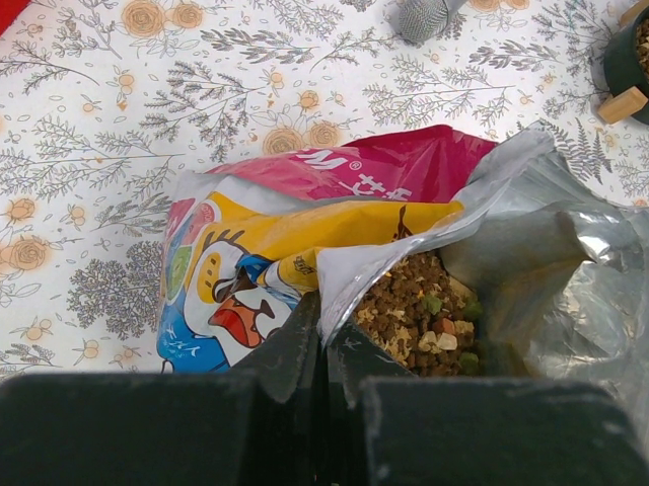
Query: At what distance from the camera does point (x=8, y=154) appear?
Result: About 37.9 cm
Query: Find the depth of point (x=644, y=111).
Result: About 45.1 cm
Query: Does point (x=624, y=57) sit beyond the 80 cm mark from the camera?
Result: No
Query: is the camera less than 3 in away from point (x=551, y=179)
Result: No
